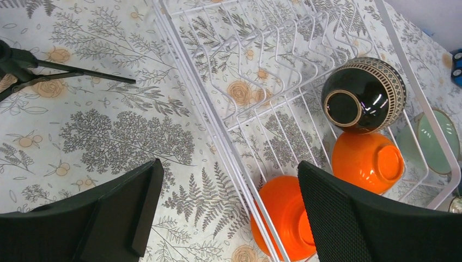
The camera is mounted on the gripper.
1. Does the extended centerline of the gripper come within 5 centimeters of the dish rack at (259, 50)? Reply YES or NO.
NO.
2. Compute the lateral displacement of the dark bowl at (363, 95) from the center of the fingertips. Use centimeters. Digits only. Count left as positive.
-17.1
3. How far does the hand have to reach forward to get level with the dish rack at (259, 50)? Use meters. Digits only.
0.266
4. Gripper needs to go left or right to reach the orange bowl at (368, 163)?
right
